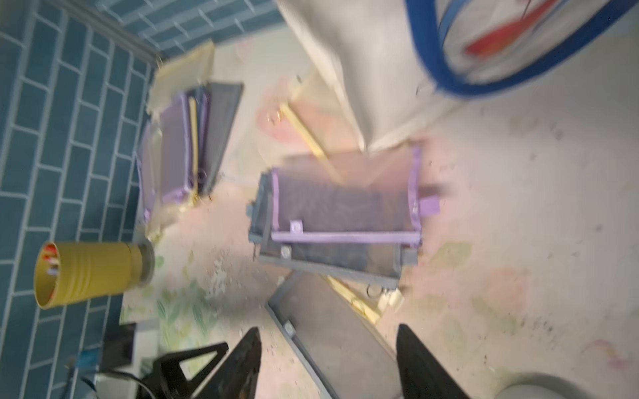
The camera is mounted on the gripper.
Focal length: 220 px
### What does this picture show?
It shows a robot gripper's blurry view of flat pouch-like items, a yellow container and a pale bag on a floral-patterned surface beside a tiled wall.

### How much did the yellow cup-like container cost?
I can't tell its price from the photo.

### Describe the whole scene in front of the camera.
A blurry view shows a pale surface with a faint floral pattern, next to a wall of blue-grey tiles. Flat grey pouch-like items with purple and yellow edging lie on the surface, along with a yellow container on its side and a white bag with a blue handle. Dark gripper fingers reach in from the bottom edge.

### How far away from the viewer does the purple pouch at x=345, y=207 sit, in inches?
13.8 inches

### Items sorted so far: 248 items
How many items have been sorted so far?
So far, 248 items have been sorted.

